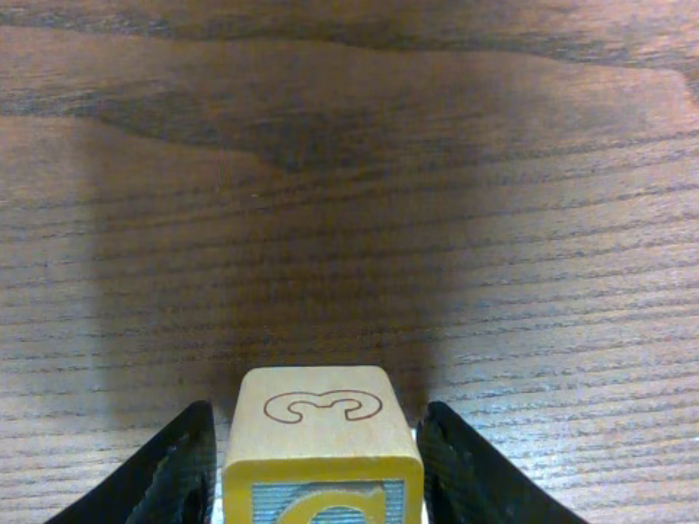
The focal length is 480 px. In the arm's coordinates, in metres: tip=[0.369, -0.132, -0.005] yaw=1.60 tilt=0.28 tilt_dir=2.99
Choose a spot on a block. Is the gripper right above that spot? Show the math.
Block: at (325, 466)
Spot straight below the gripper: (308, 429)
Gap right in the image ~ 0.001 m
Gap up in the image ~ 0.009 m (as if seen from straight overhead; perspective puts the point's pixel below the landing spot)
Image right, in the arm's axes = (cos(yaw), sin(yaw)) = (cos(1.60), sin(1.60)) = (-0.029, 1.000)
Image up, in the arm's axes = (-sin(yaw), cos(yaw)) = (-1.000, -0.029)
Move = gap right * image right + gap up * image up = 0.001 * (-0.029, 1.000) + 0.009 * (-1.000, -0.029) = (-0.009, 0.001) m
New position = tip + move = (0.369, -0.132) + (-0.009, 0.001) = (0.360, -0.131) m
Distance to move = sqrt((-0.009)**2 + 0.001**2) = 0.009 m
Lined up (within 0.02 m)? 0.009 < 0.02, so yes
